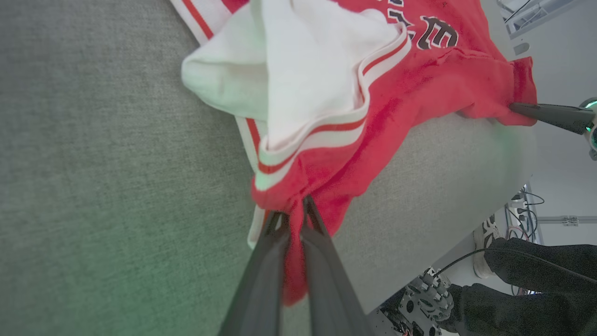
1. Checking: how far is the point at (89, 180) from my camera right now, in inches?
3.5 inches.
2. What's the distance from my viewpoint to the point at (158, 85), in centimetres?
10.5 centimetres.
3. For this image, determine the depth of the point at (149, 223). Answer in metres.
0.098 metres.
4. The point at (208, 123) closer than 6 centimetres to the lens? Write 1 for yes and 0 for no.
0
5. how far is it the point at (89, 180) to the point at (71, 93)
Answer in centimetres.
3.7 centimetres.
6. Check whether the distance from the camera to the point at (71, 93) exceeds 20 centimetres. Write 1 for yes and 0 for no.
0
